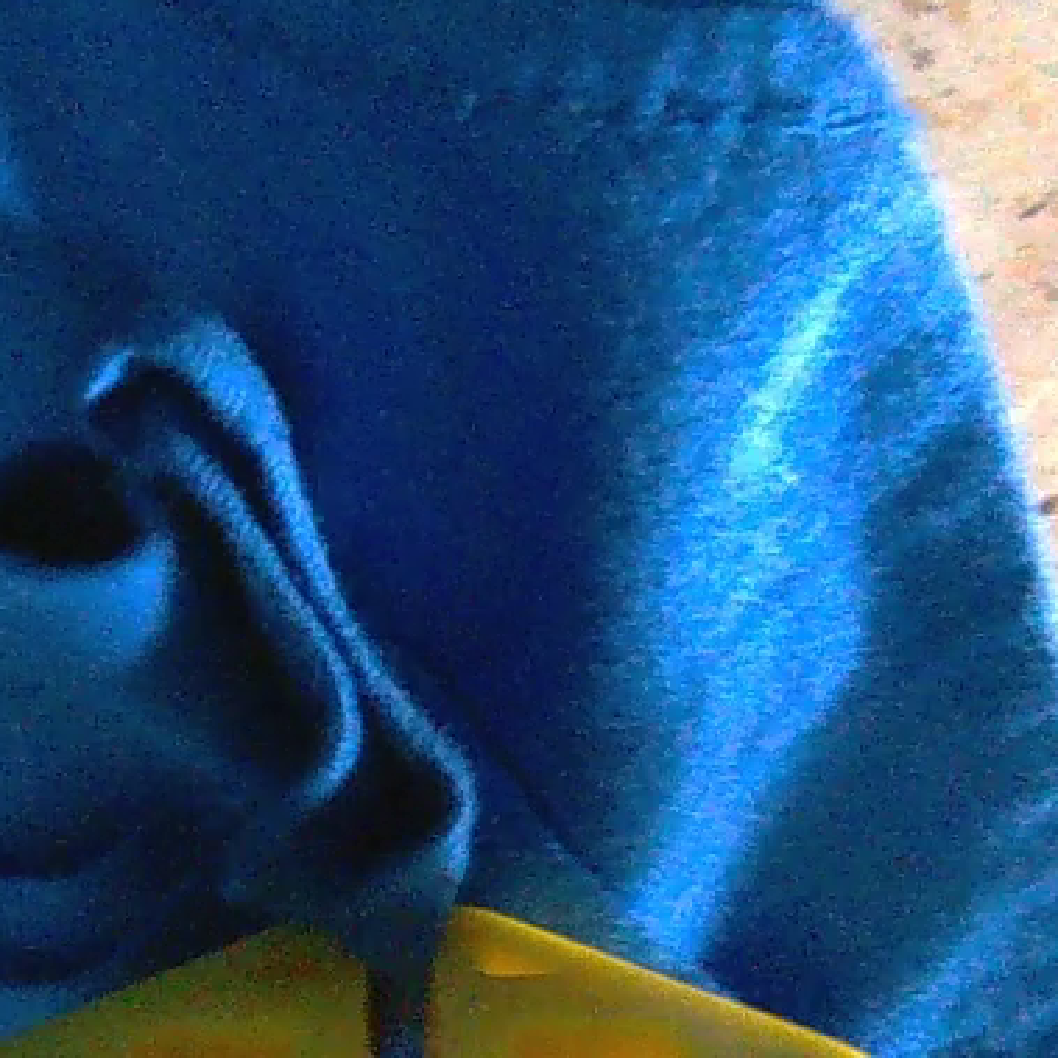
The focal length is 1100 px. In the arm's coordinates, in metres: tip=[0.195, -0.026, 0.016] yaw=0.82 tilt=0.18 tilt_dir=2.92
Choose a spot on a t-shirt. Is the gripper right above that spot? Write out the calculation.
T-shirt: pixel (297, 688)
Spot straight below the gripper: (400, 961)
Gap right in the picture ≈ -0.008 m
Gap up in the picture ≈ 0.026 m
Picture right, in the arm's axes = (cos(yaw), sin(yaw)) = (cos(0.82), sin(0.82)) = (0.682, 0.731)
Picture up, in the arm's axes = (-sin(yaw), cos(yaw)) = (-0.731, 0.682)
Move = gap right × picture right + gap up × picture up = -0.008 × (0.682, 0.731) + 0.026 × (-0.731, 0.682) = (-0.024, 0.012) m
New position = tip + move = (0.195, -0.026) + (-0.024, 0.012) = (0.171, -0.014) m
Length of the move = √((-0.024)² + 0.012²) = 0.027 m
Lined up (within 0.02 m)? 0.027 ≥ 0.02, so no
